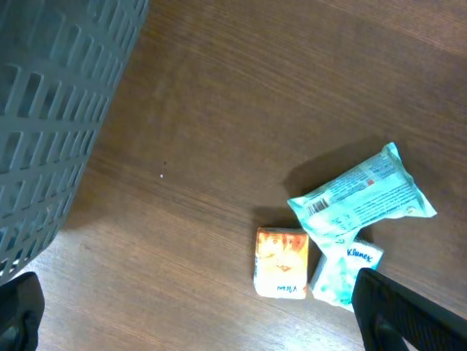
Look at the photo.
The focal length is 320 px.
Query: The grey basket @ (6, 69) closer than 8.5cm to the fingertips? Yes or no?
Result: No.
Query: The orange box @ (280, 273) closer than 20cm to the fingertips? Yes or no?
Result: No.
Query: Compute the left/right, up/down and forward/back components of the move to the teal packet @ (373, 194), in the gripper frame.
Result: Right 17.5cm, down 8.5cm, forward 20.9cm.
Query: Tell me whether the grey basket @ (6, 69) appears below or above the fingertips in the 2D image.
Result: Above.
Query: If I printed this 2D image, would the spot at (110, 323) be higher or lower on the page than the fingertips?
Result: Lower.
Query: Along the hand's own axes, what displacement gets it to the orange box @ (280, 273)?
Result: Right 8.8cm, down 17.6cm, forward 19.4cm.
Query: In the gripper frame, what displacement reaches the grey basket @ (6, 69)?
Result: Left 10.0cm, up 5.1cm, forward 9.8cm.
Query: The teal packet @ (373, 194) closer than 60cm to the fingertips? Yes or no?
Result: Yes.
